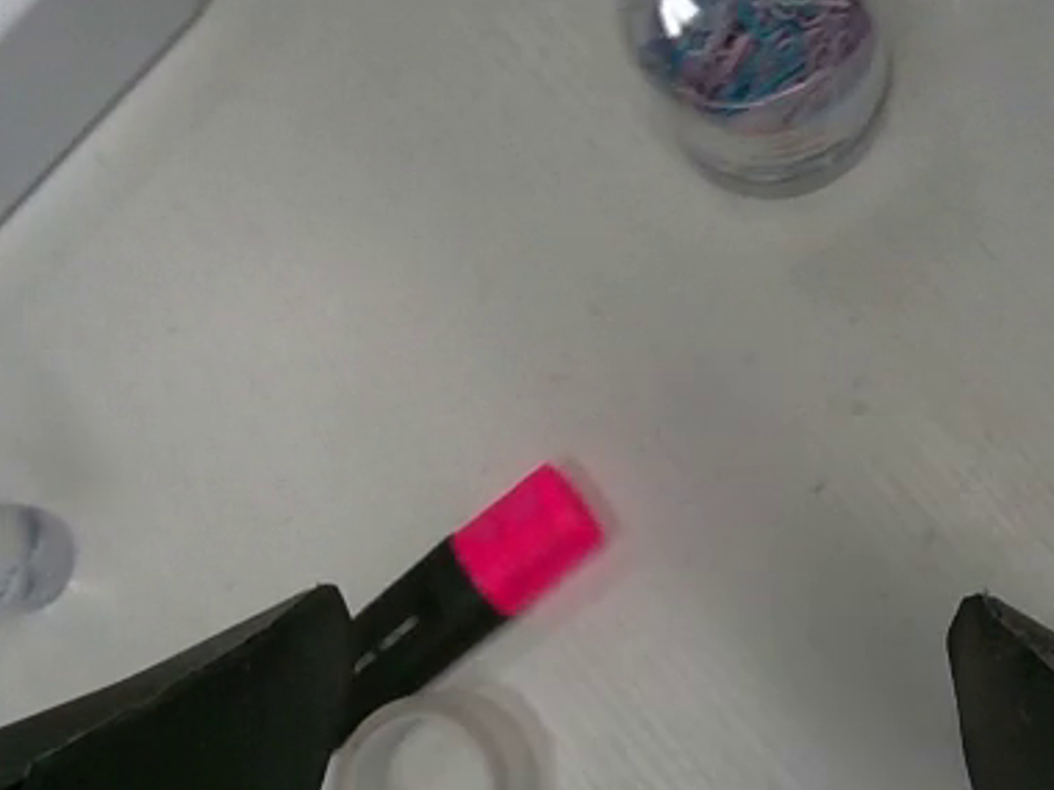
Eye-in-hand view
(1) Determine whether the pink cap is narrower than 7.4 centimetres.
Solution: yes
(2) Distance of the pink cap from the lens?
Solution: 28.0 centimetres
